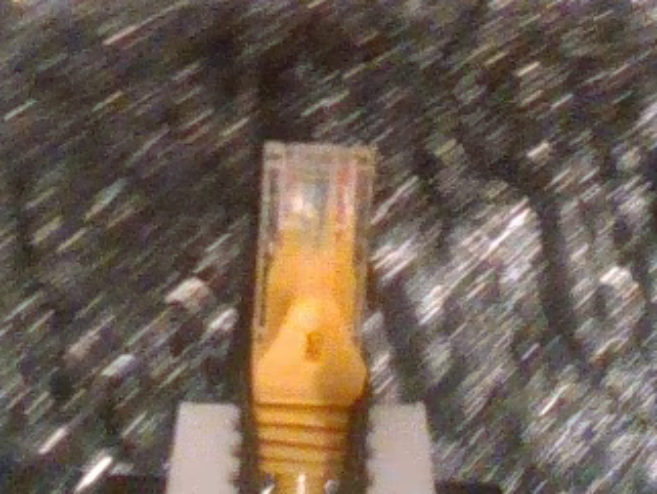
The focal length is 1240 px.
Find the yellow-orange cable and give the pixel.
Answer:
[310,355]

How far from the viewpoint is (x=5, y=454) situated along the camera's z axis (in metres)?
0.208

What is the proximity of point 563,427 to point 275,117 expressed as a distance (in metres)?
0.074

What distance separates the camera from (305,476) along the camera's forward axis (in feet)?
0.476

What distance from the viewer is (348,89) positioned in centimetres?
18.8

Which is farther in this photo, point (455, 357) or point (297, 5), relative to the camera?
point (455, 357)

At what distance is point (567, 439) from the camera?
21.6 cm

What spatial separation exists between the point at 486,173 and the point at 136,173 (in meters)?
0.054

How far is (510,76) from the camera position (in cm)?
18.9

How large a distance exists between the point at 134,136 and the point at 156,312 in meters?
0.030

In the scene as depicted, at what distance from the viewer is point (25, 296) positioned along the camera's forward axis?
19.7 cm

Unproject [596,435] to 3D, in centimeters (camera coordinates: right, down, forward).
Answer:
(4.6, 3.2, 21.7)

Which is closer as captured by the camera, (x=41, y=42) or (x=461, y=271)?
(x=41, y=42)

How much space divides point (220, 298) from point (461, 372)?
0.139ft

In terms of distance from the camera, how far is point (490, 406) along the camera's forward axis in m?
0.213

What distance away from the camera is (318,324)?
0.133 m

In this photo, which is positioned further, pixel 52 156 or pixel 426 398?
pixel 426 398

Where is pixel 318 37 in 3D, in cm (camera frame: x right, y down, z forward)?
(-0.2, -3.1, 18.5)
